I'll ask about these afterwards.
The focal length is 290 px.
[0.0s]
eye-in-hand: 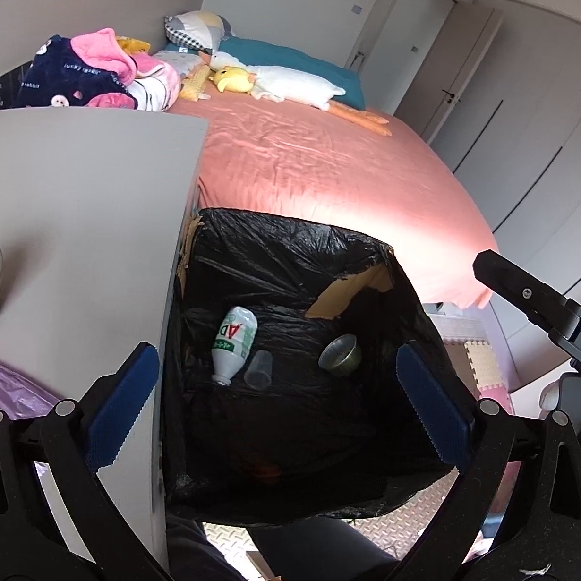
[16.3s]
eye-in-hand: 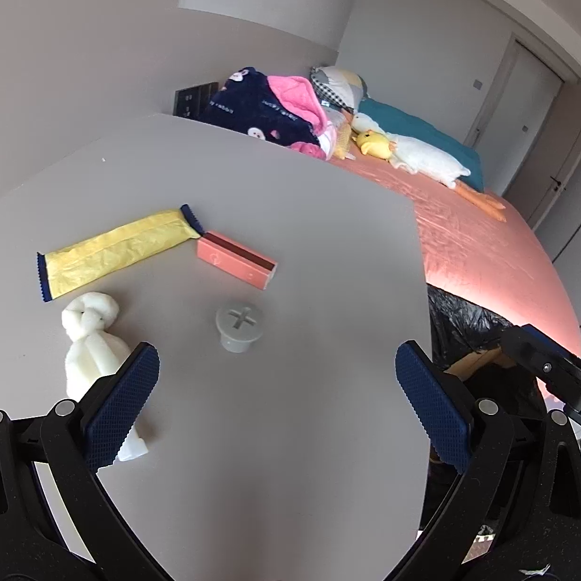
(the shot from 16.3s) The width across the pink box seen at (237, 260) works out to 2.6 cm.
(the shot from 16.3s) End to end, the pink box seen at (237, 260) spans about 6.7 cm.
